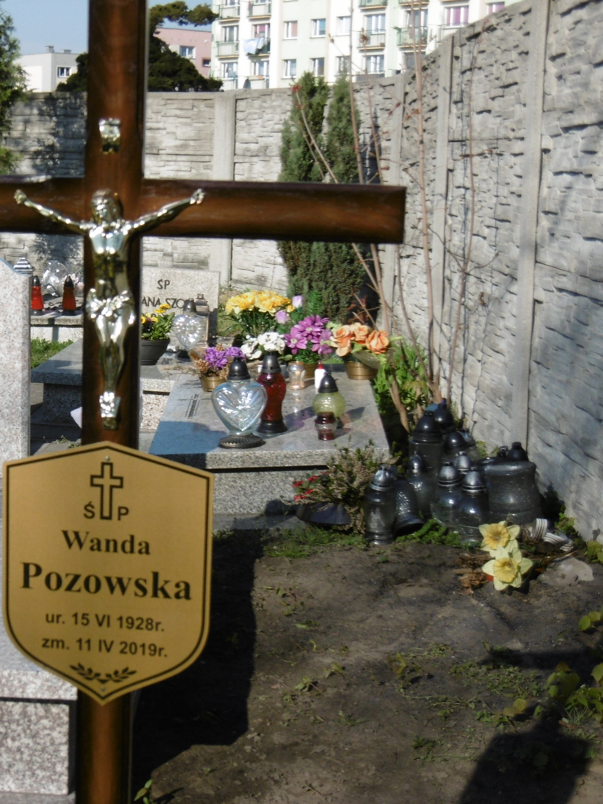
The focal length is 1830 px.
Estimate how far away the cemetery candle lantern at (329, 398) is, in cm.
593.8
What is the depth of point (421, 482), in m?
5.93
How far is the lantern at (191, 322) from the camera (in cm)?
808.3
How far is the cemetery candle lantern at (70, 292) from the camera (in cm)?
1103.4
